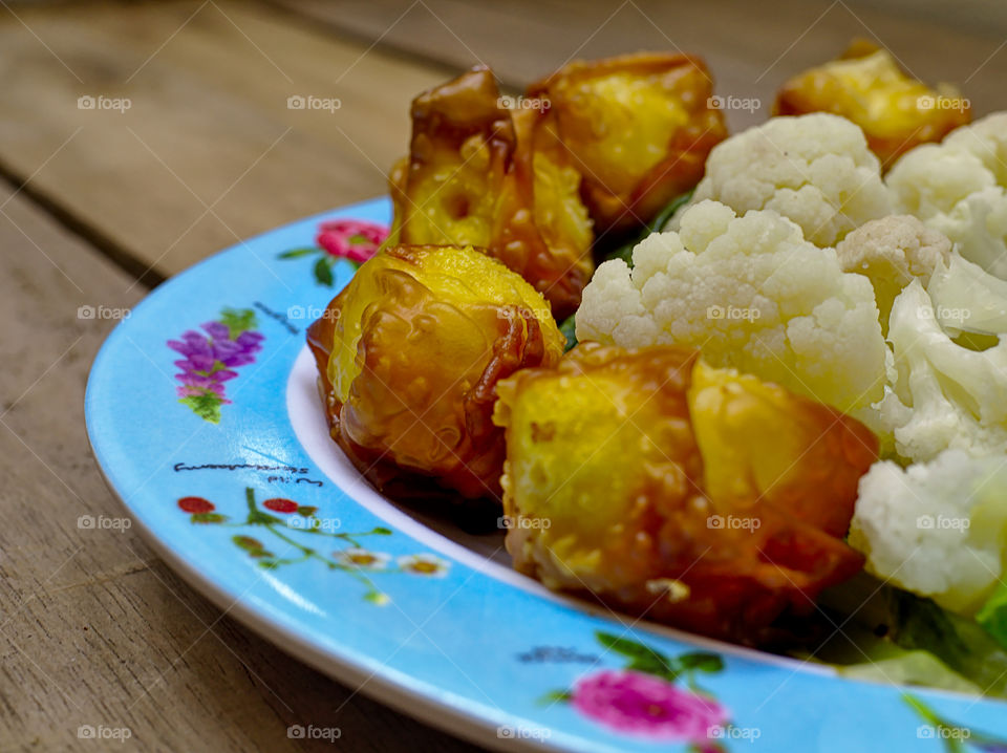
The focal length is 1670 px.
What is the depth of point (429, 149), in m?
0.271
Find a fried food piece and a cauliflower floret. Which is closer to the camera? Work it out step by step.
Fried food piece: at (679, 488), depth ~ 19.7 cm
Cauliflower floret: at (747, 304), depth ~ 22.7 cm
Comparison: 19.7 < 22.7
Closer: fried food piece
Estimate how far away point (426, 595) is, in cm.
19.9
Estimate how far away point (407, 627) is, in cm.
19.1
